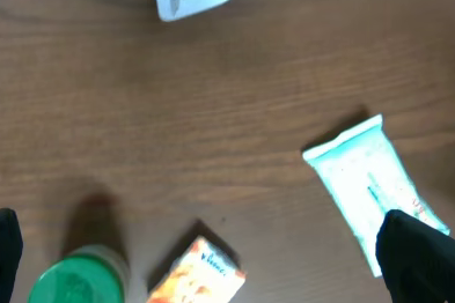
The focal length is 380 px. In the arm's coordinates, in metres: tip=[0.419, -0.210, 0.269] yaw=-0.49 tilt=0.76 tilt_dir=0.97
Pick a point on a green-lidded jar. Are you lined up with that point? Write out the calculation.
Green-lidded jar: pixel (83, 282)
Spot straight below the gripper: (162, 219)
Error right in the image: about -0.056 m
Error up in the image: about -0.042 m
Image right, in the arm's axes = (cos(yaw), sin(yaw)) = (cos(-0.49), sin(-0.49)) = (0.882, -0.471)
Image up, in the arm's axes = (-sin(yaw), cos(yaw)) = (0.471, 0.882)
Move = error right * image right + error up * image up = -0.056 * (0.882, -0.471) + (-0.042) * (0.471, 0.882) = (-0.069, -0.011) m
New position = tip + move = (0.419, -0.210) + (-0.069, -0.011) = (0.350, -0.221) m
Length of the move = sqrt((-0.069)^2 + (-0.011)^2) = 0.070 m
Lined up (within 0.02 m)? 0.070 >= 0.02, so no
